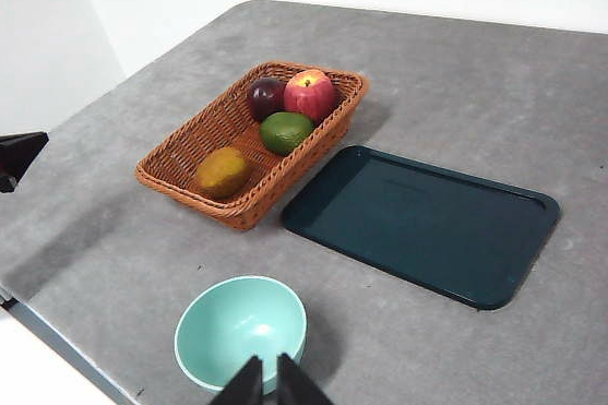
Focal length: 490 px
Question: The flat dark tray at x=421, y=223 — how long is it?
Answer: 270 mm

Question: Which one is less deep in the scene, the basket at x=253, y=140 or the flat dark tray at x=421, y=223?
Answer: the flat dark tray

